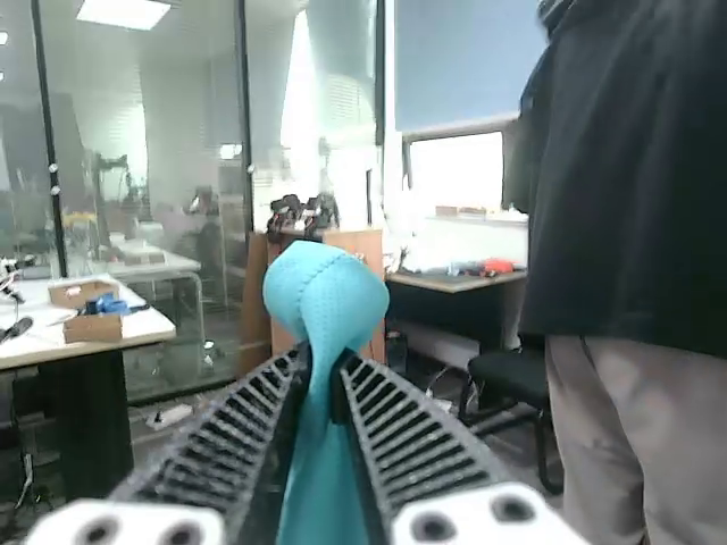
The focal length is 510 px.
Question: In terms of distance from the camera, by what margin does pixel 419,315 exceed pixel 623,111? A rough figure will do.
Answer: Pixel 419,315 is 2.3 meters farther back.

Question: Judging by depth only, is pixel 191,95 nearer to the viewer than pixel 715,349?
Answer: No

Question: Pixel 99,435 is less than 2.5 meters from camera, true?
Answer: Yes

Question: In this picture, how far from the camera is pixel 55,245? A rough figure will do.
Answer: It's roughly 2.5 meters from the lens.

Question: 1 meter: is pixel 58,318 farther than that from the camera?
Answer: Yes

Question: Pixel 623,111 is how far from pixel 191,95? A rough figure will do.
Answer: It comes to 2.6 meters.

